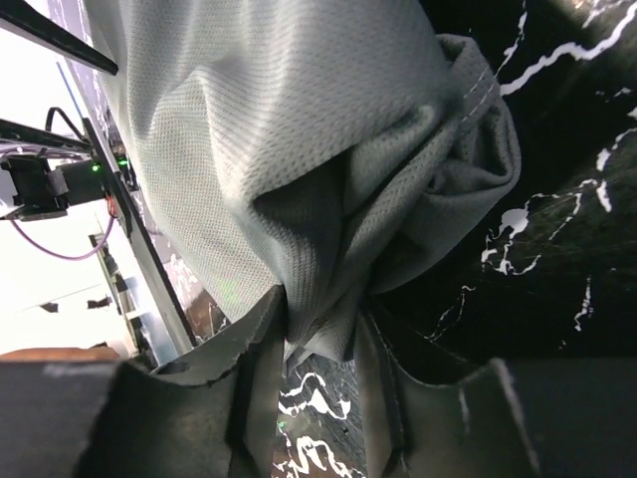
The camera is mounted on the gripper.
### Checking: how far is the grey cloth @ 315,154 from my camera right now (cm)? Format: JSON
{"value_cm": 8.6}

